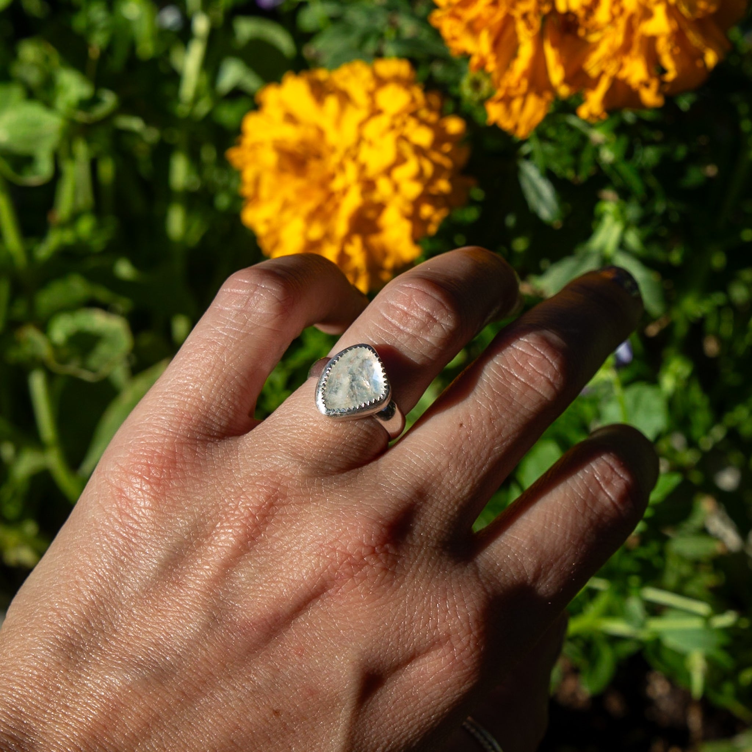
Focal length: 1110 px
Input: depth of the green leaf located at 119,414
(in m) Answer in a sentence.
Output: The z-distance from the camera to the green leaf located at 119,414 is 0.394 m.
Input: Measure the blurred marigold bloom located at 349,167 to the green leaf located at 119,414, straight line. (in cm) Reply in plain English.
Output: Straight-line distance, the blurred marigold bloom located at 349,167 to the green leaf located at 119,414: 14.9 cm.
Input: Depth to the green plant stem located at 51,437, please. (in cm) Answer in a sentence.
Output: In camera coordinates, the green plant stem located at 51,437 has a depth of 38.5 cm.
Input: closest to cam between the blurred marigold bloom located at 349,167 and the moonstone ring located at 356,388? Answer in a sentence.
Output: Of the blurred marigold bloom located at 349,167 and the moonstone ring located at 356,388, nearest the camera position is the moonstone ring.
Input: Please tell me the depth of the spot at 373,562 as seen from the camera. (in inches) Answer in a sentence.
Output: Looking through the camera, the spot at 373,562 is about 8.8 in away.
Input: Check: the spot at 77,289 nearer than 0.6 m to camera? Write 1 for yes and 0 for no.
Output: 1
